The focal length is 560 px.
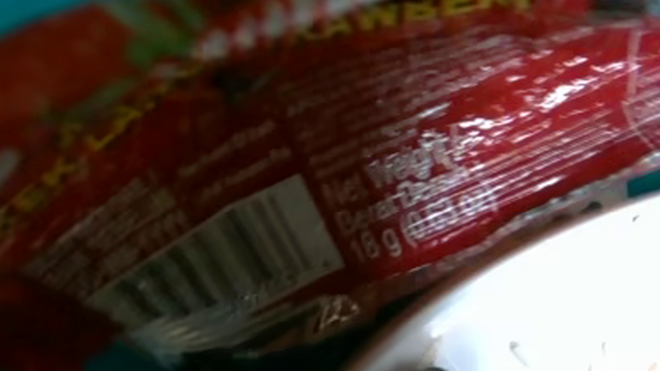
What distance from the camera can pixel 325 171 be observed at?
0.08 m

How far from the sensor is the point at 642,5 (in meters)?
0.09

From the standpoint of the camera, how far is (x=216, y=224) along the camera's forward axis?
83mm

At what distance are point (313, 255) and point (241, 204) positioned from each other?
0.046 ft

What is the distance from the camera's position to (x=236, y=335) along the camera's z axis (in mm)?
92

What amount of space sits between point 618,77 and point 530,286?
0.122 feet

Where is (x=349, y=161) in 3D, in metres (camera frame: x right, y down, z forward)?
(0.003, -0.004, 0.083)

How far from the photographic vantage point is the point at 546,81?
88mm

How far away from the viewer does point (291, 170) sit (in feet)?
0.27

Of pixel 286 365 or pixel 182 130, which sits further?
pixel 286 365

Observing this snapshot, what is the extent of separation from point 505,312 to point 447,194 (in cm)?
2.4

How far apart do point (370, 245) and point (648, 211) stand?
0.05 meters

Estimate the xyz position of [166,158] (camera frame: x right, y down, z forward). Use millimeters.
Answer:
(-24, -4, 80)

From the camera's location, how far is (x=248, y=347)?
0.306 ft

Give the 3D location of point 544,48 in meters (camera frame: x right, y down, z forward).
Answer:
(0.033, -0.021, 0.086)

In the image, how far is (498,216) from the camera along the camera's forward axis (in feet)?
0.30

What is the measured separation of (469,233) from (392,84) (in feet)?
0.09

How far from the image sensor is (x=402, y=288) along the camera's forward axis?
0.09 metres
